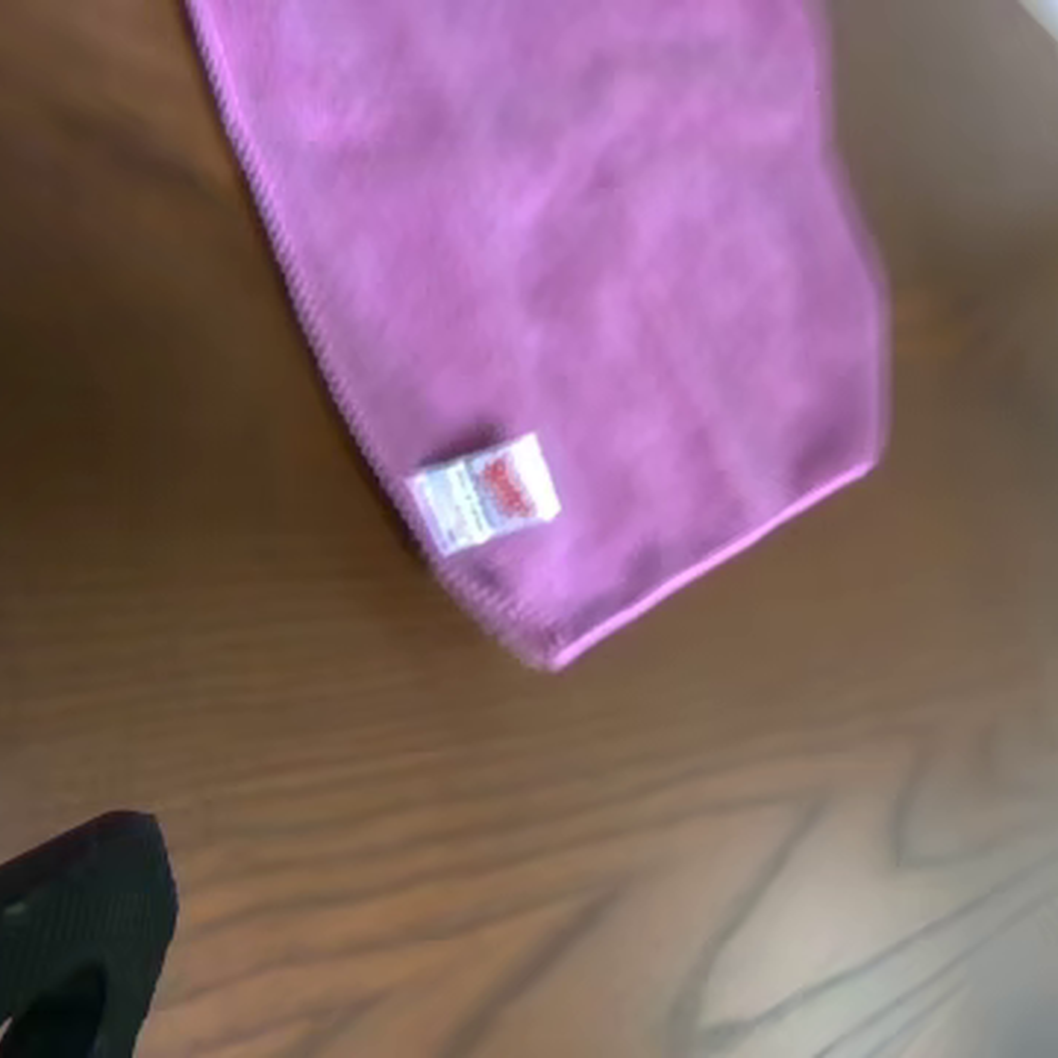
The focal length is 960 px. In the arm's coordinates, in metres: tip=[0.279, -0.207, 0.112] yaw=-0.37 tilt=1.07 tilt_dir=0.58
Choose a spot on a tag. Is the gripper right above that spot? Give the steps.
Tag: pixel (486, 495)
Going straight down, the gripper lands at: (126, 858)
Offset right in the image ≈ 0.069 m
Offset up in the image ≈ 0.089 m
Image right, in the arm's axes = (cos(yaw), sin(yaw)) = (cos(-0.37), sin(-0.37)) = (0.932, -0.362)
Image up, in the arm's axes = (-sin(yaw), cos(yaw)) = (0.362, 0.932)
Move = offset right * image right + offset up * image up = 0.069 * (0.932, -0.362) + 0.089 * (0.362, 0.932) = (0.097, 0.058) m
New position = tip + move = (0.279, -0.207) + (0.097, 0.058) = (0.376, -0.149) m
Length of the move = sqrt(0.097^2 + 0.058^2) = 0.113 m
Lined up (within 0.02 m)? 0.113 >= 0.02, so no
